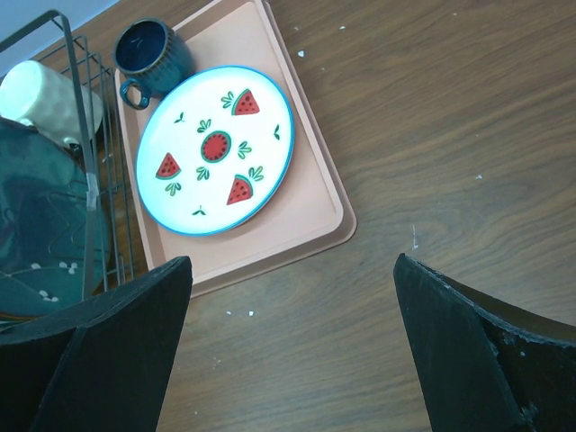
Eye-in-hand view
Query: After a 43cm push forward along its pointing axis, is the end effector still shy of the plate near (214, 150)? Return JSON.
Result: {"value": false}
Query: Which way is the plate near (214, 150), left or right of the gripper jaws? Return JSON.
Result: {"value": "left"}
